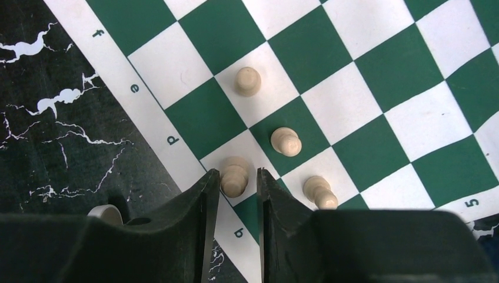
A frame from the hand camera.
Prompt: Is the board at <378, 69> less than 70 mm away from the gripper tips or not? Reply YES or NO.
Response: NO

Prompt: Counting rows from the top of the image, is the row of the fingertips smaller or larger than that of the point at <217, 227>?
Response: smaller

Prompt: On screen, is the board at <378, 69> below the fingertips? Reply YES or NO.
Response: NO

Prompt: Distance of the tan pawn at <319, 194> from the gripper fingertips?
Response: 49 mm

